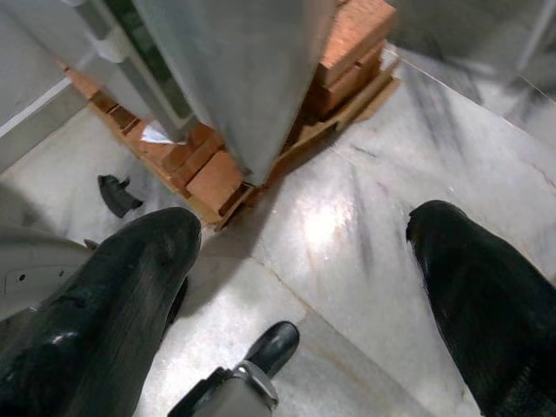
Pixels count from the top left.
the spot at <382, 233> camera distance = 0.72 m
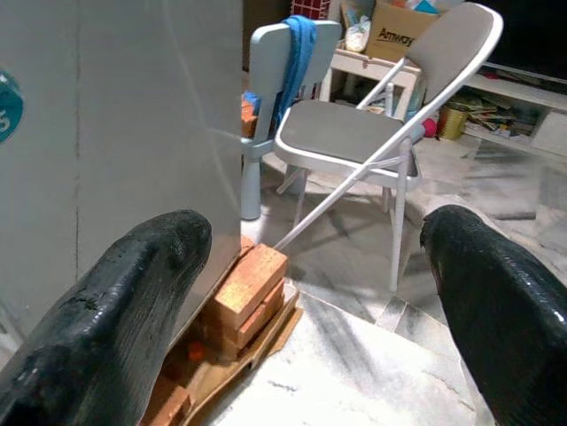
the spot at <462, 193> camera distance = 1.49 m
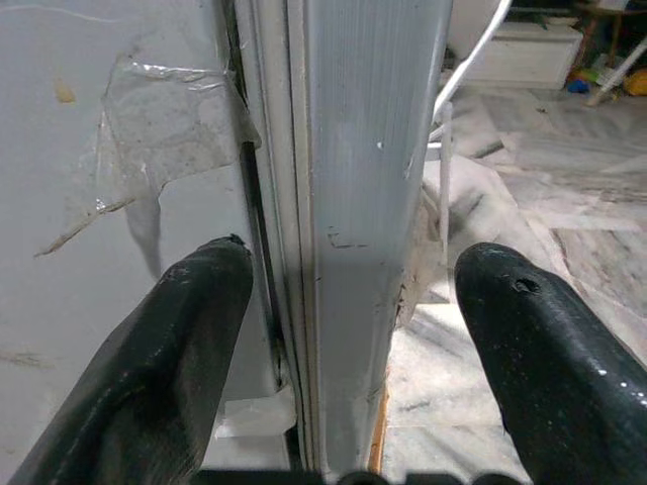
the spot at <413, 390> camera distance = 0.86 m
